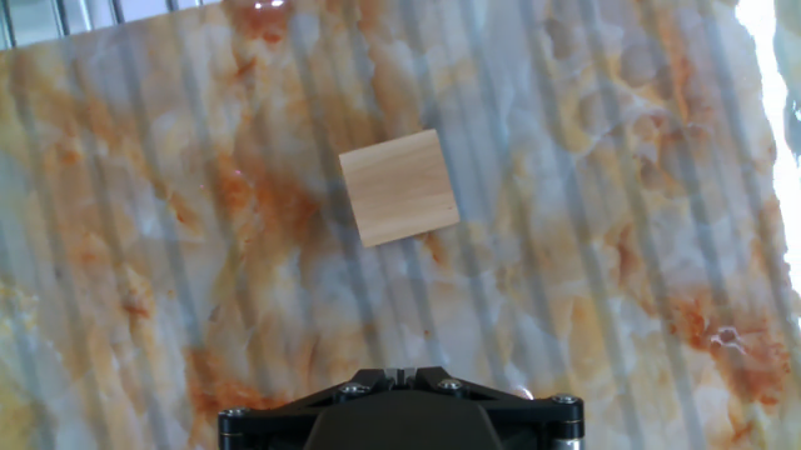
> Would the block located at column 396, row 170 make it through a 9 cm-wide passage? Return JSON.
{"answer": true}
